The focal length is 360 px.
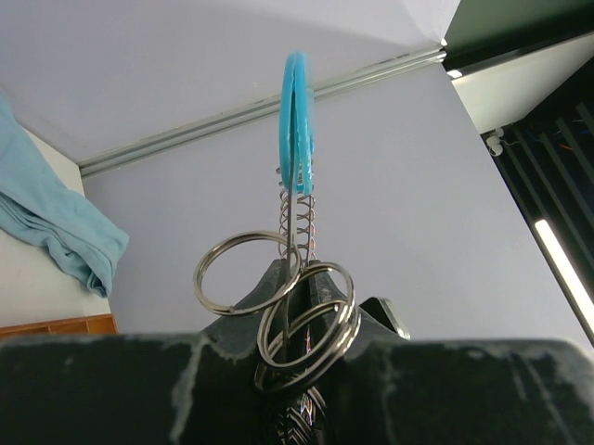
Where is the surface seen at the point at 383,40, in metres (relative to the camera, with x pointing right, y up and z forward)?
(0.191, 0.429, 0.849)

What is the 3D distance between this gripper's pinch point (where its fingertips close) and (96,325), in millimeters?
564

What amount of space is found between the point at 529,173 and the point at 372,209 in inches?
78.06

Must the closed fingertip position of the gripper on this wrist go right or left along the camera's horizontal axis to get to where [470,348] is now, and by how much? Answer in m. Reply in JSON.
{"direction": "right", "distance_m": 0.018}

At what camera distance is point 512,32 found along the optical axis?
51.35 inches

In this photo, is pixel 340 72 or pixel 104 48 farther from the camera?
pixel 340 72

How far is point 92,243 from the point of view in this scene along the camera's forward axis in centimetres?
61.7

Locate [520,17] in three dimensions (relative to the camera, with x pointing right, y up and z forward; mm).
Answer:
(765, 721, 1259)

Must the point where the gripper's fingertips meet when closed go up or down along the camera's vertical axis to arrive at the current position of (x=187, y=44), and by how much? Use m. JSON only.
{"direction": "up", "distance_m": 0.341}

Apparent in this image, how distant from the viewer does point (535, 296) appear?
2.612ft

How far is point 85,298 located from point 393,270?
0.614m

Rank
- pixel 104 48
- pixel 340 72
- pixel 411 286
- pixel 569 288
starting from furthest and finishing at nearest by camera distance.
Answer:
1. pixel 569 288
2. pixel 340 72
3. pixel 411 286
4. pixel 104 48

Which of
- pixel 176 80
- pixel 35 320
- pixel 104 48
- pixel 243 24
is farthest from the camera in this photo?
pixel 176 80

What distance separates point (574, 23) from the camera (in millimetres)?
1381

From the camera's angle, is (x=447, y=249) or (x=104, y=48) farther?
(x=447, y=249)

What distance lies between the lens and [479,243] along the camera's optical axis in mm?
829

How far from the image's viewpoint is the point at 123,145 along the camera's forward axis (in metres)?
0.846

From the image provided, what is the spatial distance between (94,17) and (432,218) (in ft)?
2.462

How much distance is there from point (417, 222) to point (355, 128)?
27.6 cm

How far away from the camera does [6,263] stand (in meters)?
0.489

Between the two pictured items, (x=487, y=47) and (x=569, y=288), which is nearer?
(x=487, y=47)

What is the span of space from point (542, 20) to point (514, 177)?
4.318 ft

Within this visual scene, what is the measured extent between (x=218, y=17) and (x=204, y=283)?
1.714 ft

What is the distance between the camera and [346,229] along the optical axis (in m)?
0.834

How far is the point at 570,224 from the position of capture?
2.130m

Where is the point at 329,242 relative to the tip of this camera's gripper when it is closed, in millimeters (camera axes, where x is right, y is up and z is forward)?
(64, -28, 676)

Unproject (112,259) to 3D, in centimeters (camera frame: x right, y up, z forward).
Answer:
(-35.5, -7.0, 67.3)
